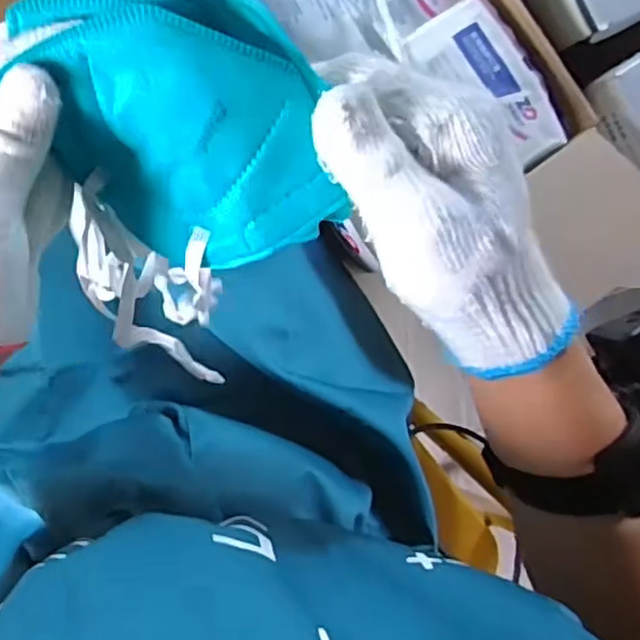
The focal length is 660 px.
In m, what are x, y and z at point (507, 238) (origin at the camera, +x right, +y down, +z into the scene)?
(0.065, -0.031, 0.258)

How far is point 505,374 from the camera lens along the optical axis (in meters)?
0.30

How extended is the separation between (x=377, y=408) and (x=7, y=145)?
12.22 inches

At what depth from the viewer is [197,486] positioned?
0.38 metres

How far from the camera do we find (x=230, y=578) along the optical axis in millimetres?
268

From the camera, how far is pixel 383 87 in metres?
0.25

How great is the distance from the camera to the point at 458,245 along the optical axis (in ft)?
0.82

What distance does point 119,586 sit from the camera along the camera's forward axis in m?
0.26

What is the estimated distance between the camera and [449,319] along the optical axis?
27.8 centimetres

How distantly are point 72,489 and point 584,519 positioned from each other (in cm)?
26.1

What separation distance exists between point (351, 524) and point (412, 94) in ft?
0.88

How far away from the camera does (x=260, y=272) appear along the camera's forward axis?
47.1cm

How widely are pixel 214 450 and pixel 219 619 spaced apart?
17.1 cm

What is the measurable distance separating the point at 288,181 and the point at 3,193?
10.7 centimetres

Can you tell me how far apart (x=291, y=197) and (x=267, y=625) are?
161 mm

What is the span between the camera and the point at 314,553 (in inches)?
11.88

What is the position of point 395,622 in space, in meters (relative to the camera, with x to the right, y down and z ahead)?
(0.025, 0.114, 0.266)

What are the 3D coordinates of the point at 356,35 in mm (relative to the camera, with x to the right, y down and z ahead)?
(23, -222, 519)
